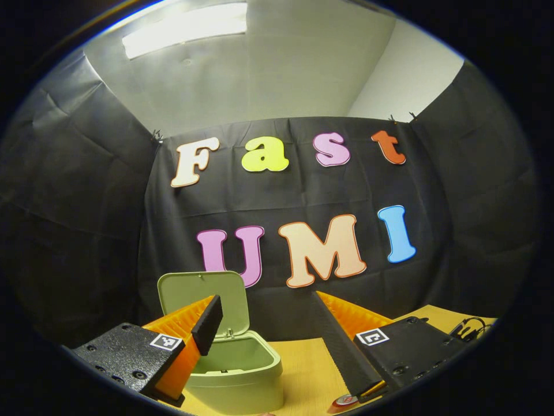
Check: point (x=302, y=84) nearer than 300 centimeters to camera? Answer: yes
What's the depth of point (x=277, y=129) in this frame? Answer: Its depth is about 93.2 centimeters.
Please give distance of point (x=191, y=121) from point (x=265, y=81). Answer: Somewhere around 102.7 centimeters.
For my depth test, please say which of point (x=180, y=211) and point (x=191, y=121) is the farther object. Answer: Point (x=191, y=121) is the farther one.
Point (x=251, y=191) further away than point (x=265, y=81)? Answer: no
